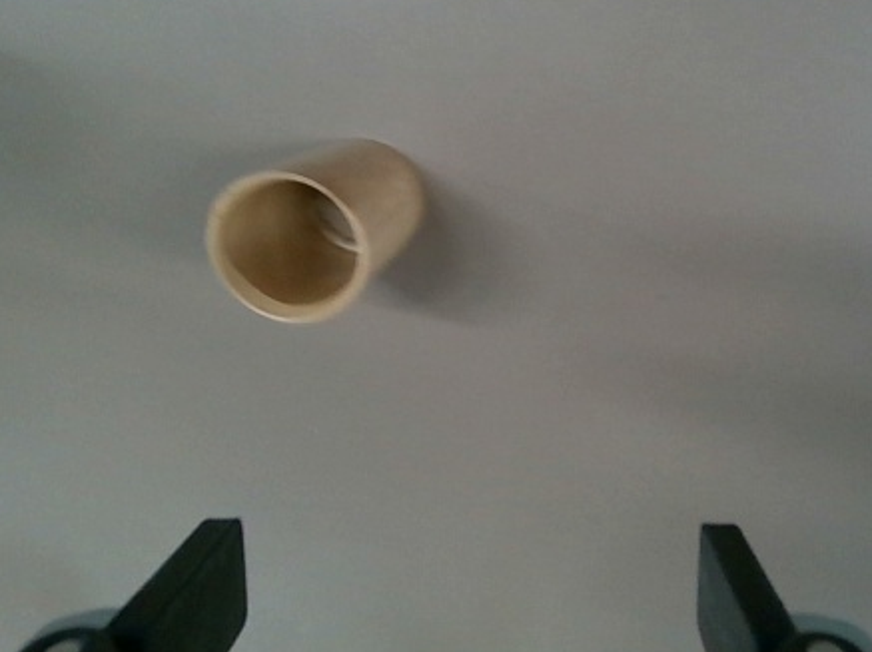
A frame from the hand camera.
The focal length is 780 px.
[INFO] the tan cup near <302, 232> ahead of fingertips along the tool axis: 316mm.
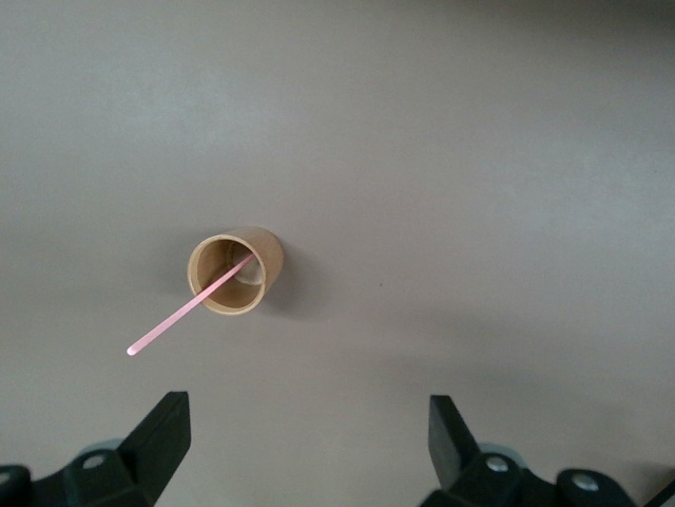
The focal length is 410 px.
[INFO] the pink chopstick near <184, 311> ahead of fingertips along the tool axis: 232mm.
